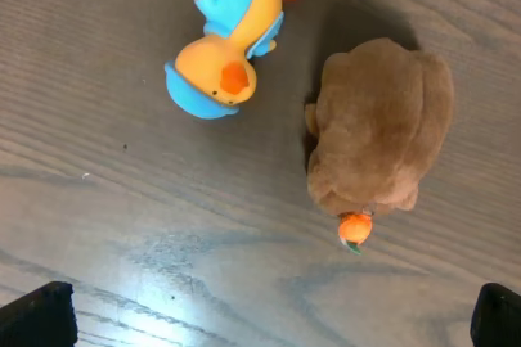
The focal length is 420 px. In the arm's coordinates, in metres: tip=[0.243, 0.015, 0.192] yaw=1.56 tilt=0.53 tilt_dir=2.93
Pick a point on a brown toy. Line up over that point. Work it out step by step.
Brown toy: pixel (381, 126)
Where the gripper would land: (232, 224)
Offset right in the image ~ 0.075 m
Offset up in the image ~ 0.061 m
Image right, in the arm's axes = (cos(yaw), sin(yaw)) = (cos(1.56), sin(1.56)) = (0.011, 1.000)
Image up, in the arm's axes = (-sin(yaw), cos(yaw)) = (-1.000, 0.011)
Move = offset right * image right + offset up * image up = 0.075 * (0.011, 1.000) + 0.061 * (-1.000, 0.011) = (-0.060, 0.076) m
Target = tip + move = (0.243, 0.015) + (-0.060, 0.076) = (0.183, 0.091) m
Distance to move = sqrt((-0.060)**2 + 0.076**2) = 0.097 m
Lined up already (within 0.02 m)? 0.097 >= 0.02, so no
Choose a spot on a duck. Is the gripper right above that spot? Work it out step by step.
Duck: pixel (223, 43)
Where the gripper would land: (232, 224)
Offset right in the image ~ -0.009 m
Offset up in the image ~ 0.115 m
Image right, in the arm's axes = (cos(yaw), sin(yaw)) = (cos(1.56), sin(1.56)) = (0.011, 1.000)
Image up, in the arm's axes = (-sin(yaw), cos(yaw)) = (-1.000, 0.011)
Move = offset right * image right + offset up * image up = -0.009 * (0.011, 1.000) + 0.115 * (-1.000, 0.011) = (-0.115, -0.008) m
Target = tip + move = (0.243, 0.015) + (-0.115, -0.008) = (0.128, 0.007) m
Distance to move = sqrt((-0.115)**2 + (-0.008)**2) = 0.115 m
Lined up (within 0.02 m)? 0.115 >= 0.02, so no
